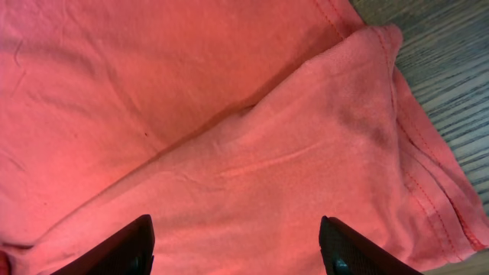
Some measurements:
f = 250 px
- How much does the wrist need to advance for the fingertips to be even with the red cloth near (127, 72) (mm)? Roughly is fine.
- approx. 119 mm
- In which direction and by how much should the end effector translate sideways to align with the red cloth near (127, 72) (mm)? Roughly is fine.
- left by 88 mm
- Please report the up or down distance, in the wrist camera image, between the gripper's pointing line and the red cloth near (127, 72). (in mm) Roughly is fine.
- up by 37 mm
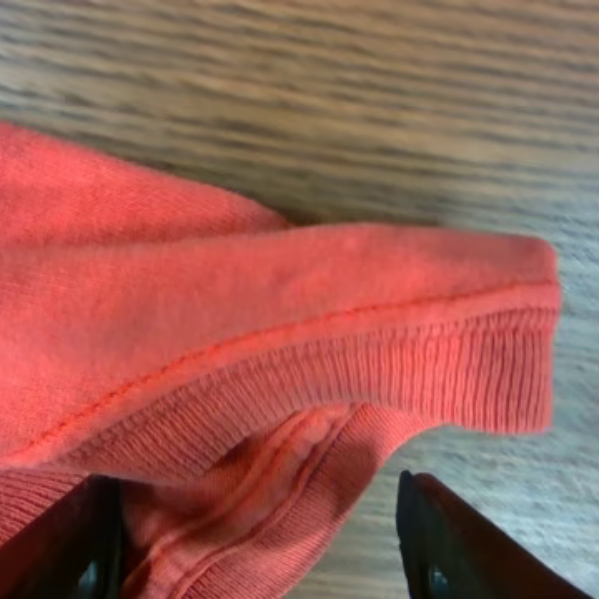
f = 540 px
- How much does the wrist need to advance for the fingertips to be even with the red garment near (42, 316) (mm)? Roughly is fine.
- approx. 12 mm
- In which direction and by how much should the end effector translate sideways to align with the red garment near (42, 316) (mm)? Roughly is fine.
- left by 40 mm
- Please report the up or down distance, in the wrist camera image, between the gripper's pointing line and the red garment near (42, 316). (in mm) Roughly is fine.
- up by 29 mm
